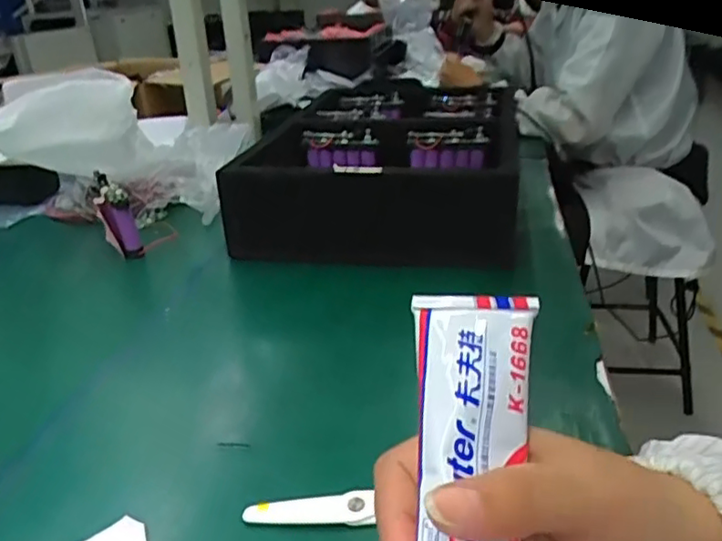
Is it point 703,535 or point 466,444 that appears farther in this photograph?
point 703,535

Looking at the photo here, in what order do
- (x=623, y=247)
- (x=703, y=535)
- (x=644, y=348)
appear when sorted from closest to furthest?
(x=703, y=535), (x=623, y=247), (x=644, y=348)

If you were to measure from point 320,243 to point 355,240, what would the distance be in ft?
0.153

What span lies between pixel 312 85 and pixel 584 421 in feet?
4.393

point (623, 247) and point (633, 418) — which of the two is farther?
point (633, 418)

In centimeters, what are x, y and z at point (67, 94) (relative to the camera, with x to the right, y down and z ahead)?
(-35.1, -21.1, 73.6)

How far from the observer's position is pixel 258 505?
413mm

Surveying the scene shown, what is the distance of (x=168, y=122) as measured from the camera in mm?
1186

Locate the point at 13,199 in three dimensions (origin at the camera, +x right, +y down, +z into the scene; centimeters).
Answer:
(-59.6, -12.3, 105.2)

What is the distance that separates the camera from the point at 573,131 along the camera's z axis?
1.259 meters

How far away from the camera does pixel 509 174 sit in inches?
26.94

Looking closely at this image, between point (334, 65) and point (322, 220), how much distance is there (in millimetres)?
1423

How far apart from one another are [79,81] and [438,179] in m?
0.444

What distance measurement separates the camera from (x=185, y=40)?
101.1 centimetres

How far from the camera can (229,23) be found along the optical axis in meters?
1.159

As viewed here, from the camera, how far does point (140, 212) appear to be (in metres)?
0.895

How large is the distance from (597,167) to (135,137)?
1.006 m

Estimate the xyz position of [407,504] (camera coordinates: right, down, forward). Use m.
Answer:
(0.016, 0.079, 0.208)

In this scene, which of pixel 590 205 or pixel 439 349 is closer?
pixel 439 349

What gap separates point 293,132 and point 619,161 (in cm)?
81.9

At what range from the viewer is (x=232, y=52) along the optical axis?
1.177 metres

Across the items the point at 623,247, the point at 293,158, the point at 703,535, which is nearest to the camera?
the point at 703,535

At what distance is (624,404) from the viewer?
1.564m
